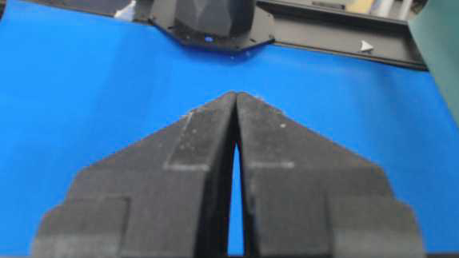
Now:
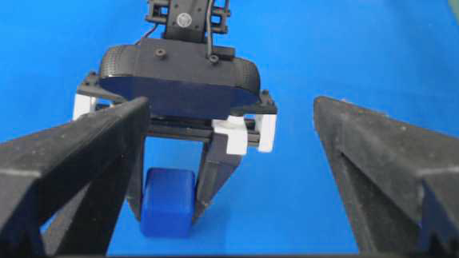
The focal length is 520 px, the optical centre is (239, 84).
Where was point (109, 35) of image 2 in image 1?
[110, 107]
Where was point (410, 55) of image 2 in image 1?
[398, 129]
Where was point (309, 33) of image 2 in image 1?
[300, 107]
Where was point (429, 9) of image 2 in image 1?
[415, 86]
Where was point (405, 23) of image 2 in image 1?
[392, 98]
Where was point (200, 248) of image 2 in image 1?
out of view
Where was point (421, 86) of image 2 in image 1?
[409, 159]
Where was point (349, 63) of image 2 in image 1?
[339, 136]
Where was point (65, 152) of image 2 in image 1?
on the gripper
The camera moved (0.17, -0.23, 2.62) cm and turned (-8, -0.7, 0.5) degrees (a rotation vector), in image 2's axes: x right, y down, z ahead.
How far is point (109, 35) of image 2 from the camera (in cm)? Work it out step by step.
Match in image 1: (110, 107)
Lens distortion: small
Corrected for the turn = (110, 107) rotated by (8, 0.7, -0.5) degrees = (116, 35)
Parallax in x = 116 - 109 = 7 px, too small to triangulate
Estimated depth ≈ 59.4 cm
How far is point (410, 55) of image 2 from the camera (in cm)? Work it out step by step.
Match in image 1: (398, 129)
Lens distortion: small
Corrected for the turn = (398, 129) rotated by (8, 0.7, -0.5) degrees = (405, 55)
Parallax in x = 405 - 410 = -5 px, too small to triangulate
Estimated depth ≈ 66.6 cm
